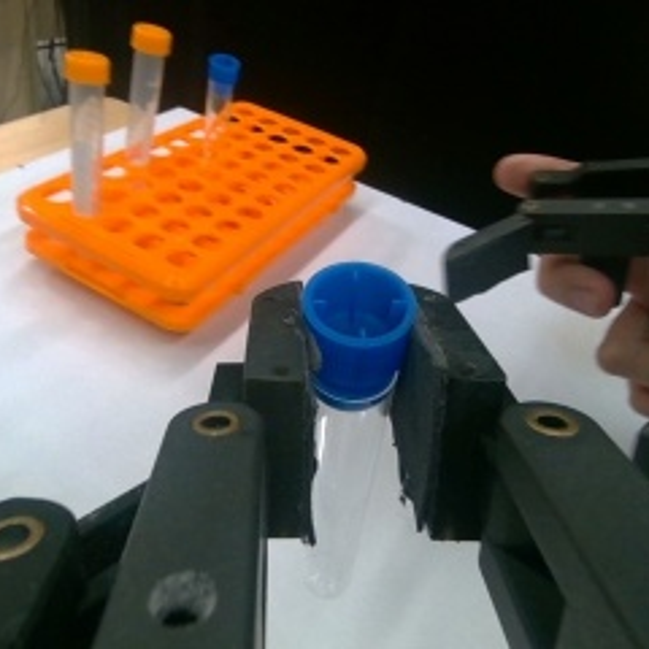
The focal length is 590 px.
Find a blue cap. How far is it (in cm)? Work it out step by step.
Pixel: (361, 306)
Opposite edges: (359, 263), (359, 404)
Apparent size = 404 - 263 = 141 px
Real size ≈ 2.5 cm
Depth = focal length × real size / apparent size = 590 × 2.5 / 141 = 10.5 cm
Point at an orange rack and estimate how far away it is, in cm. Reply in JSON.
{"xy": [209, 209], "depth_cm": 35.5}
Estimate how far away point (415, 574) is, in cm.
25.2
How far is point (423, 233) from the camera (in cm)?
47.6
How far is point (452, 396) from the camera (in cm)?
7.9
